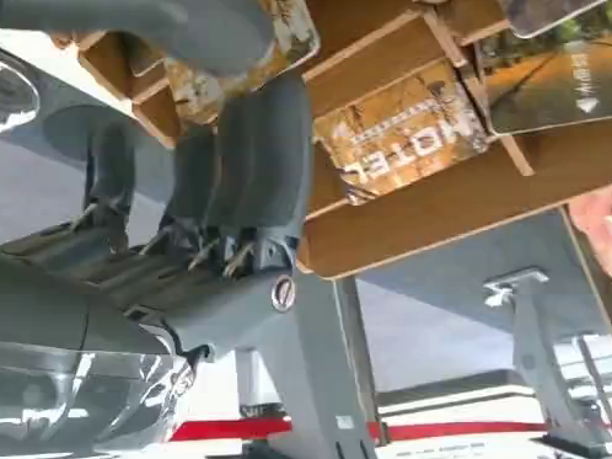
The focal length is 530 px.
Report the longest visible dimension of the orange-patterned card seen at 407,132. Roughly 5.4 centimetres at its longest.
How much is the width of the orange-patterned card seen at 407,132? Looks like 3.6 centimetres.
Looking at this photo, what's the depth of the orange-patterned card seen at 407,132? The depth is 19.7 centimetres.
